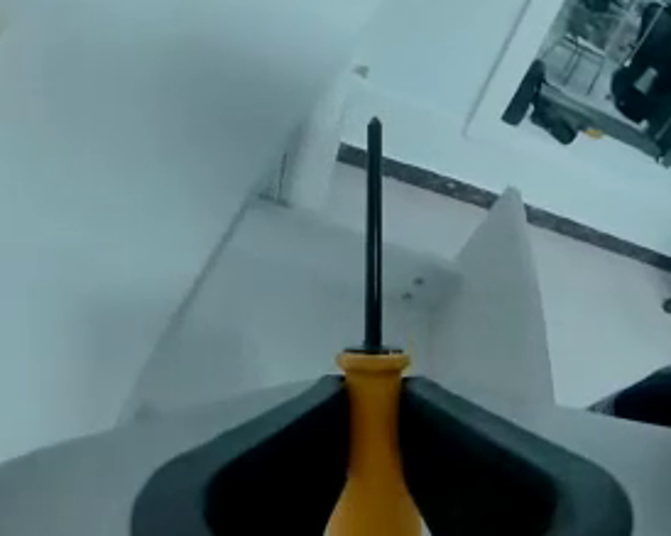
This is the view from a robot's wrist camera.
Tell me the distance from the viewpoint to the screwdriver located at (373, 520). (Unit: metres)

about 0.11 metres

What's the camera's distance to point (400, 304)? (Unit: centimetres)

about 41 centimetres

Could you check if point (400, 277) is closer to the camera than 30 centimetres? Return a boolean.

false

